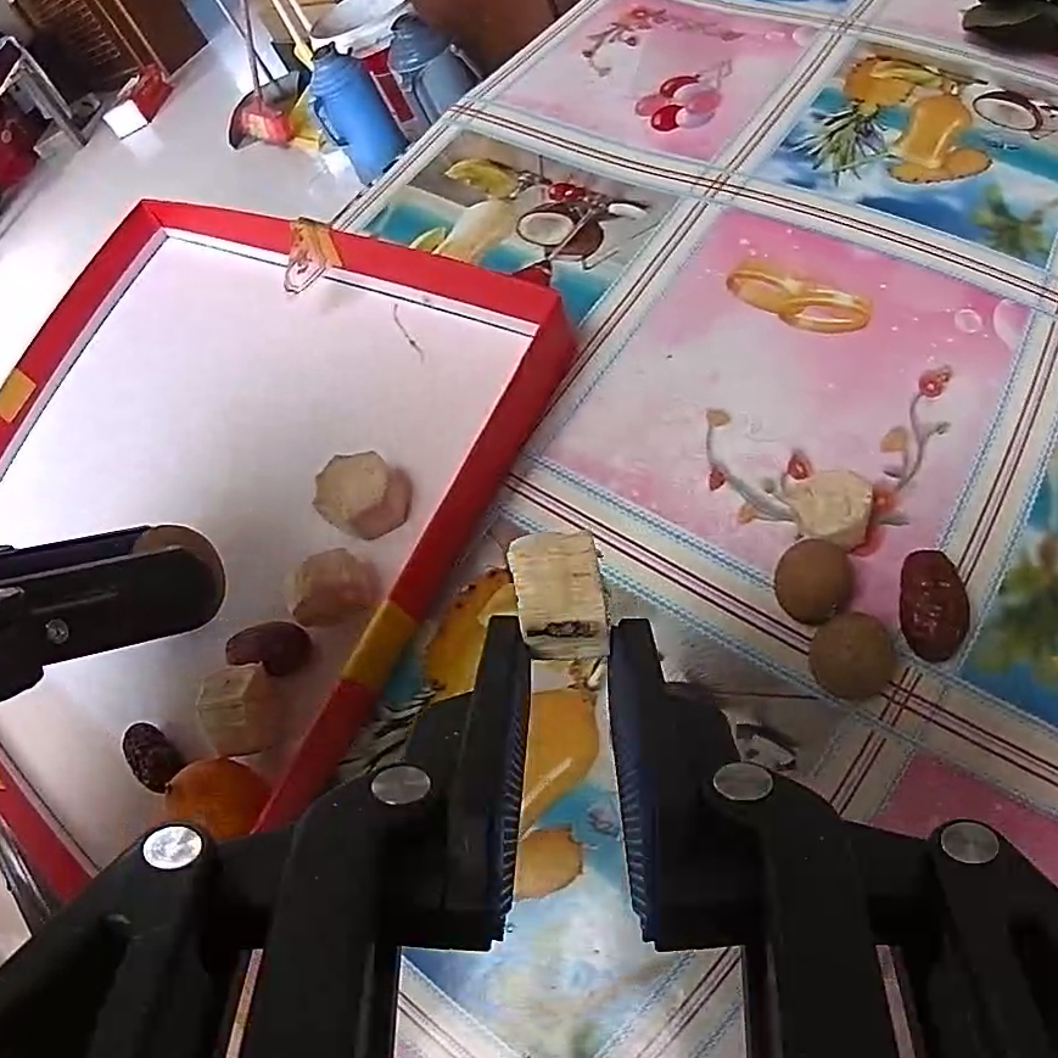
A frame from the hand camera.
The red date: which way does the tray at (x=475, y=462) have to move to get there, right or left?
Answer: Right
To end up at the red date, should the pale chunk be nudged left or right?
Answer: Right
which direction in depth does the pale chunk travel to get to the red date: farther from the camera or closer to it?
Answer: Farther
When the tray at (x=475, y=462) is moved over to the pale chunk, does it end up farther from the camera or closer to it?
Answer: Closer
